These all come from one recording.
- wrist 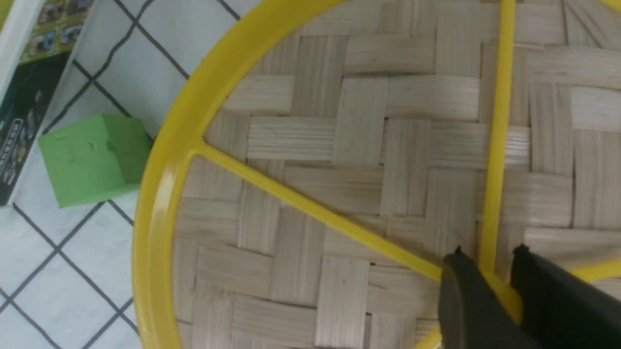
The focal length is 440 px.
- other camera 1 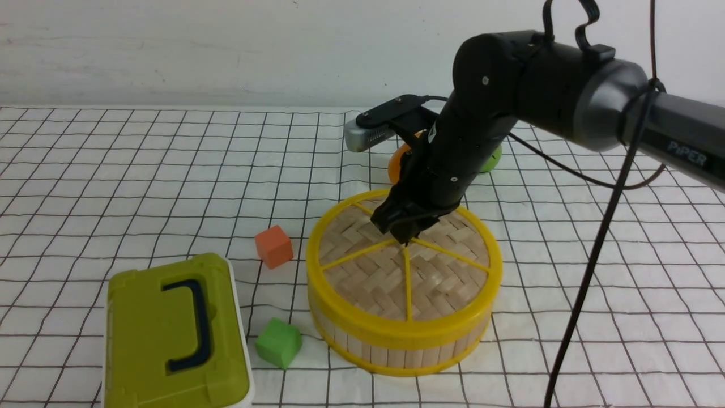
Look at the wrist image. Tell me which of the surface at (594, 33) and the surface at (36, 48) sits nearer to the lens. the surface at (594, 33)
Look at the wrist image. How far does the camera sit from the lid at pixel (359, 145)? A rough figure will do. 13 centimeters
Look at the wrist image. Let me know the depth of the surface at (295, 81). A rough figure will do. 14 centimeters
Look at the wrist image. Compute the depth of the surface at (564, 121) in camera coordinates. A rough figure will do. 13 centimeters
